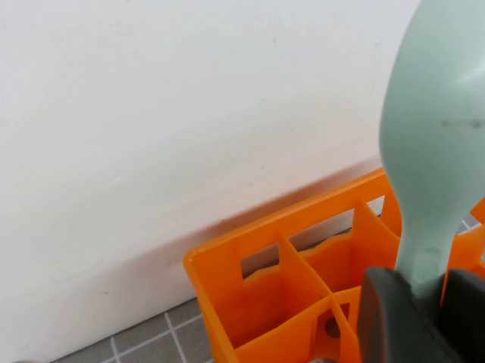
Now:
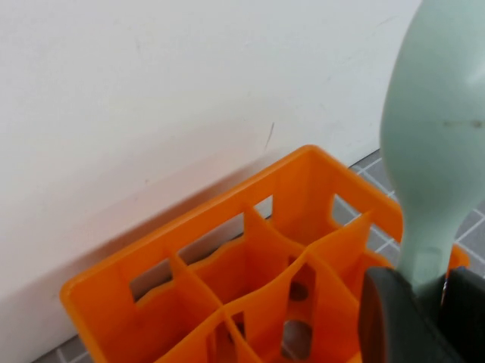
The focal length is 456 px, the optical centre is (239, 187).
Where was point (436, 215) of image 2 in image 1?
moved
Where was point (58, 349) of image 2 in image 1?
[166, 313]
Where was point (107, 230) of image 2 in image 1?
[223, 210]
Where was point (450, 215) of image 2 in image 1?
moved
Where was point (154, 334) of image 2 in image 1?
[256, 313]
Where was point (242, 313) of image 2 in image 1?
[348, 304]
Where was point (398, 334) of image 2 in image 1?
on the gripper
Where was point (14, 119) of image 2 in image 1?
[161, 98]
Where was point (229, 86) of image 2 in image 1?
[355, 81]
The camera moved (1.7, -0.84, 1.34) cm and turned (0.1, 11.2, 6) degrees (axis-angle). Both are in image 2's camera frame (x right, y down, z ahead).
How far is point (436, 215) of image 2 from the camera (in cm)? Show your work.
Same point in image 1: it moved, so can't triangulate
Depth ≈ 10.5 cm
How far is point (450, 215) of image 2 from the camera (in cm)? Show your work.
Same point in image 1: it moved, so can't triangulate
Depth ≈ 10.5 cm
